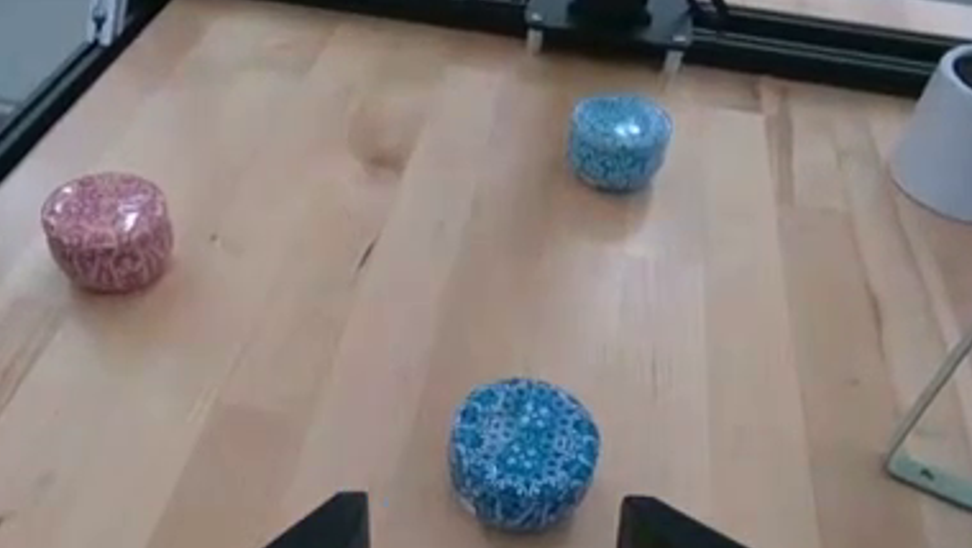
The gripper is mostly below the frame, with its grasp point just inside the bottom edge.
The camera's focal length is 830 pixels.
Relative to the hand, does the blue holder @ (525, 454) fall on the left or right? Right.
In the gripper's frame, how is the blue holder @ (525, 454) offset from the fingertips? 3.0 centimetres to the right, then 8.7 centimetres down, then 21.0 centimetres forward.
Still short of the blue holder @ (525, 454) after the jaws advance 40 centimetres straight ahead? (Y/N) N.
